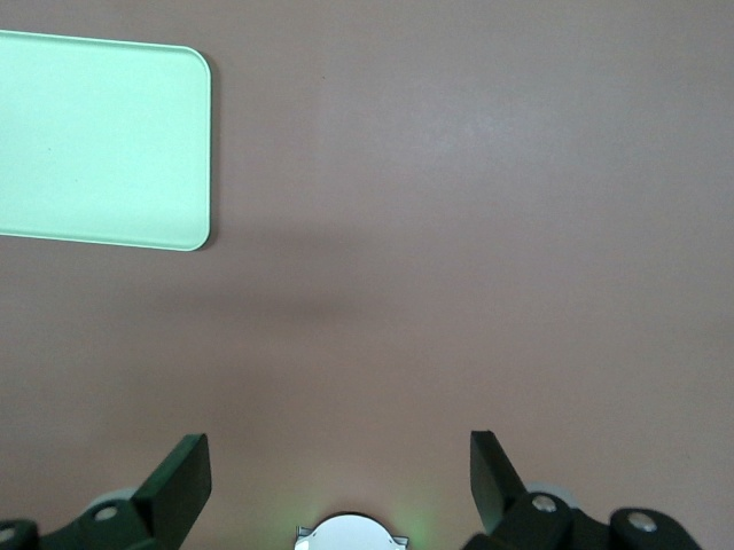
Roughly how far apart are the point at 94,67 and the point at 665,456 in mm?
982

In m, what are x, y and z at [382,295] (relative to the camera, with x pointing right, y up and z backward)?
(0.018, -0.026, -0.629)

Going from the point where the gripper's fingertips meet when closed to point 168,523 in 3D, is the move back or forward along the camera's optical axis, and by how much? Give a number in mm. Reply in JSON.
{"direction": "back", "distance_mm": 46}

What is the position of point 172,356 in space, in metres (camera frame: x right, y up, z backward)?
(-0.296, -0.120, -0.663)

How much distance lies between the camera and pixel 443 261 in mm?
615

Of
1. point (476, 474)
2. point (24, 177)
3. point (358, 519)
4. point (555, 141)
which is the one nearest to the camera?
point (476, 474)

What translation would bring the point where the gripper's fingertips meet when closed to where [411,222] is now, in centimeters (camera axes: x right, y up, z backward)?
(6.7, 13.3, -44.1)

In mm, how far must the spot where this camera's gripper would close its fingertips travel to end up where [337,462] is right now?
577

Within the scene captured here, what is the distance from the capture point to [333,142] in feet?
1.921

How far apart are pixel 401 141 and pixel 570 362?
1.296 ft

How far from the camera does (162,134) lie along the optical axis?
0.591m

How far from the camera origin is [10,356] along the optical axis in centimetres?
67.4

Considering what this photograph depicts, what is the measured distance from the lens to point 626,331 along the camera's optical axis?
2.052 feet

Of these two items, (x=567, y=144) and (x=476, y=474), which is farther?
(x=567, y=144)

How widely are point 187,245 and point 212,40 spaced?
271 mm

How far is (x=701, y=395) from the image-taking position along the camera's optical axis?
0.642m

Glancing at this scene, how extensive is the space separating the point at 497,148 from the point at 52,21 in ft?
1.958

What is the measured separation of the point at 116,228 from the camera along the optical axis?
622 mm

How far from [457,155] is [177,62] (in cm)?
38.3

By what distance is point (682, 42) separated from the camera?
1.775 ft

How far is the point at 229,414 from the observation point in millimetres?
681

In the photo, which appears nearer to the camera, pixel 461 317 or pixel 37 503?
pixel 461 317

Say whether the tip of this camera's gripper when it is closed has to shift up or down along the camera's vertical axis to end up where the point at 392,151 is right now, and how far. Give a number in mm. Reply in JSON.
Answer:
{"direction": "up", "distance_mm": 225}

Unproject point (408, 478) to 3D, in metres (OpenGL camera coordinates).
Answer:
(0.061, -0.317, -0.693)

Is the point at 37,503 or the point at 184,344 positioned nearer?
the point at 184,344

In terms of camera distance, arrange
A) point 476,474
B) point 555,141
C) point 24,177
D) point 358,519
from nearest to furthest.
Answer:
point 476,474 → point 555,141 → point 24,177 → point 358,519

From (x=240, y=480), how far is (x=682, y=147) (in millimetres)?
799
